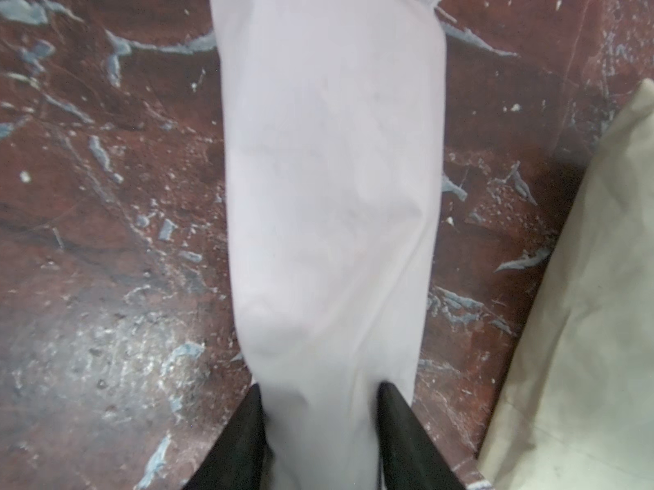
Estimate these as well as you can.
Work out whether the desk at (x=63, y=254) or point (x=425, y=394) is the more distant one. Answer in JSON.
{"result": "point (x=425, y=394)"}
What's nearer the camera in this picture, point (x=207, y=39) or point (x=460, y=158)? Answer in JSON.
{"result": "point (x=207, y=39)"}
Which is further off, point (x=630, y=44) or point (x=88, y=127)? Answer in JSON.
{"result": "point (x=630, y=44)"}
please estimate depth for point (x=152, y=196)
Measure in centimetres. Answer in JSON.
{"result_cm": 9.7}
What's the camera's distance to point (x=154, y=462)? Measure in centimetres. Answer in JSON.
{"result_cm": 10.5}
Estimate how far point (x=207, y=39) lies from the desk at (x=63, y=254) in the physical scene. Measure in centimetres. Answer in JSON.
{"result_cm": 8.6}
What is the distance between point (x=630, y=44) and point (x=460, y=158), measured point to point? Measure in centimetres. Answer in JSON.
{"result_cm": 11.7}
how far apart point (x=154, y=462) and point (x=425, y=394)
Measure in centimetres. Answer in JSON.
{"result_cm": 11.7}
